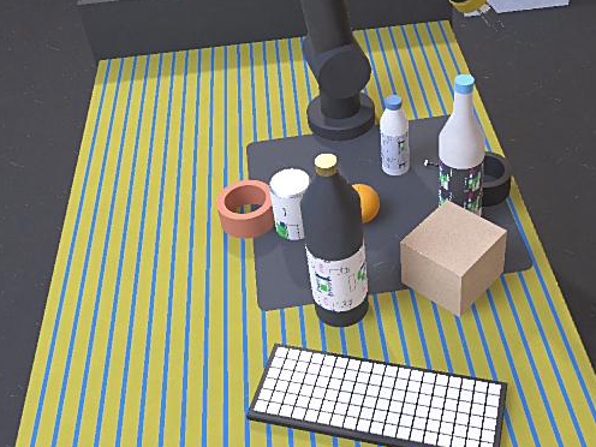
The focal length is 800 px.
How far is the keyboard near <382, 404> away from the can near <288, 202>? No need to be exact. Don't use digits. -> Thirty-eight centimetres.
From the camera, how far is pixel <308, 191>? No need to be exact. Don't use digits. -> One hundred thirteen centimetres.
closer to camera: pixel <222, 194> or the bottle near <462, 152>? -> The bottle near <462, 152>.
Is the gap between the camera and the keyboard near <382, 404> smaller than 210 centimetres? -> Yes.
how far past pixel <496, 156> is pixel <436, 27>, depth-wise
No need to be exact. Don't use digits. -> Forty-three centimetres.
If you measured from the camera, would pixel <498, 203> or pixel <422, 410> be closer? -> Pixel <422, 410>.
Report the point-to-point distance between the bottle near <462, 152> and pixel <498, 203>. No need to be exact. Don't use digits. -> Twenty-one centimetres.
